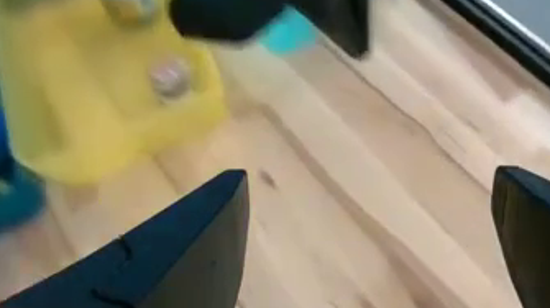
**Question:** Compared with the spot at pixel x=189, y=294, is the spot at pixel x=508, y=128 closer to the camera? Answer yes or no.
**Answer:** No

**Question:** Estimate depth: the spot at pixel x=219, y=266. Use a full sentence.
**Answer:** Looking through the camera, the spot at pixel x=219, y=266 is about 9 cm away.

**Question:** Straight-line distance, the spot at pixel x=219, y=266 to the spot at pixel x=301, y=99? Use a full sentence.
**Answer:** Measured point to point, the spot at pixel x=219, y=266 and the spot at pixel x=301, y=99 are 46 cm apart.

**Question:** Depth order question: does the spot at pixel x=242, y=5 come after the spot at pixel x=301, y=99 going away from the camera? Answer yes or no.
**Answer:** No

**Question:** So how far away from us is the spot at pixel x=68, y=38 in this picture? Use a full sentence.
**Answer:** From where the picture was taken, the spot at pixel x=68, y=38 is about 62 cm away.

